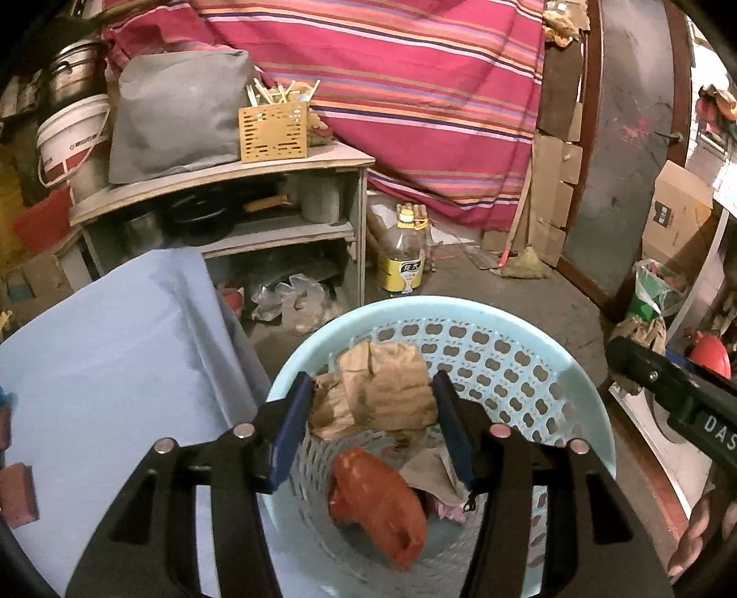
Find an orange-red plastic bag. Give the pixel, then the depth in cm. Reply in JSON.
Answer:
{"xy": [378, 501], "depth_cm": 22.9}

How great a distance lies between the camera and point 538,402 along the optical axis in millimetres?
223

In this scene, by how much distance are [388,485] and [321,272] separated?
0.772m

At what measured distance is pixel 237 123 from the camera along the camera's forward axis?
0.508m

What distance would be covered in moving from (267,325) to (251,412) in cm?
71.6

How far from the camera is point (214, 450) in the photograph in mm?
61

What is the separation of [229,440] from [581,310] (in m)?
1.480

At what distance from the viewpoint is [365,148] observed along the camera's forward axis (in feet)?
2.904

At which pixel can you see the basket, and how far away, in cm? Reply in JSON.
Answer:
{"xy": [585, 428], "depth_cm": 16.1}

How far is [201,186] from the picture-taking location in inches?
24.69

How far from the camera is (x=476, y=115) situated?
904mm

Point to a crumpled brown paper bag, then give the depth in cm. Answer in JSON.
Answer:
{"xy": [382, 391], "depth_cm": 10.3}

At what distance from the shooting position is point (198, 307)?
0.936ft

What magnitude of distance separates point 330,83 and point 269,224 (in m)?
0.510

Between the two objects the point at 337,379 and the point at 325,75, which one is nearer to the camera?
the point at 337,379

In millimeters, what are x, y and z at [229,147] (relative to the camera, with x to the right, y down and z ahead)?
(-325, -362, 532)

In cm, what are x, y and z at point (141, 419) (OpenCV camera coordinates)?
(-17.2, 8.8, 14.8)

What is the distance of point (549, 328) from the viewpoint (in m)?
0.993

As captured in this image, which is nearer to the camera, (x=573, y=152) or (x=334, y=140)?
(x=334, y=140)

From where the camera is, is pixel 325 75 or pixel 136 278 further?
pixel 325 75
